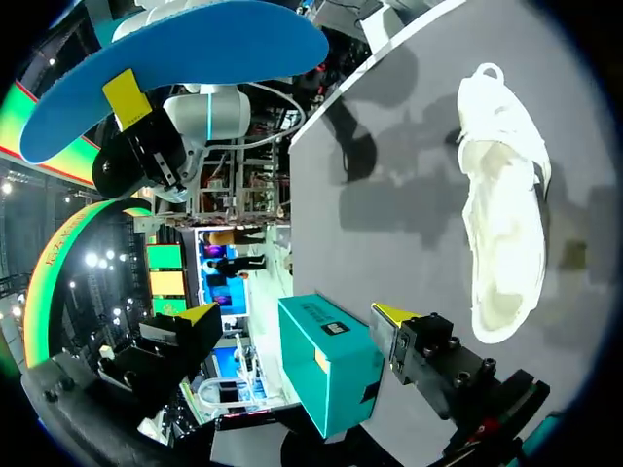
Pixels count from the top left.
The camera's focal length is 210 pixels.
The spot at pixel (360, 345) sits 0.355m from the camera.
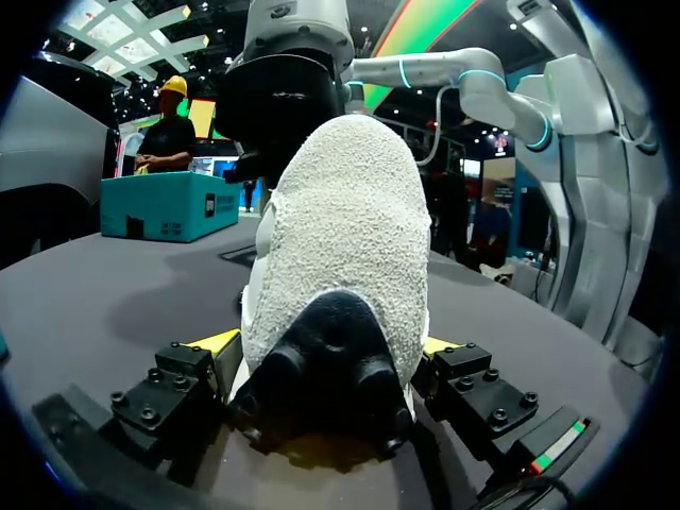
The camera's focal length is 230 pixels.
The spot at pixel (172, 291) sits 0.187m from the camera.
